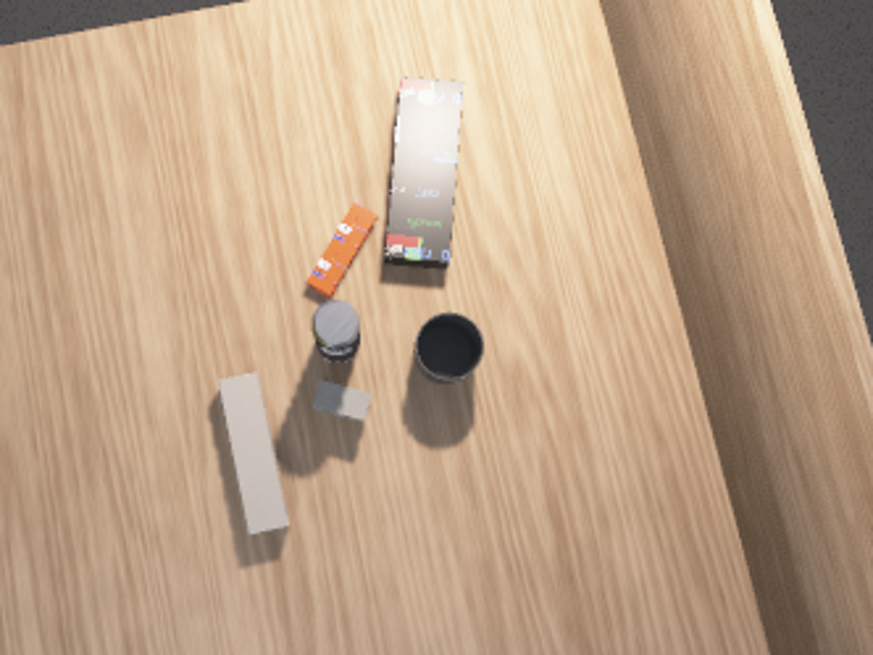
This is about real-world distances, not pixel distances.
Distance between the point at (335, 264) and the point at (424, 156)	171 millimetres
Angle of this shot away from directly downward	11°
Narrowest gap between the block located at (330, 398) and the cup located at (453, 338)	63 millimetres
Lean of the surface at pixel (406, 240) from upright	90°
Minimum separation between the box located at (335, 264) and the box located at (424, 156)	13 millimetres
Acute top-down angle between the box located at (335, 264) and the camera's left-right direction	61°
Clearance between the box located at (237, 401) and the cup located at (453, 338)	185 millimetres
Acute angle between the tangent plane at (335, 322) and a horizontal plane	0°
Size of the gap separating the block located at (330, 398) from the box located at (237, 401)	56 millimetres
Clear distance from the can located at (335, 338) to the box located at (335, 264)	28 millimetres
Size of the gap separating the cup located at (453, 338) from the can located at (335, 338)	63 millimetres
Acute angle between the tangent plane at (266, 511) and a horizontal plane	1°
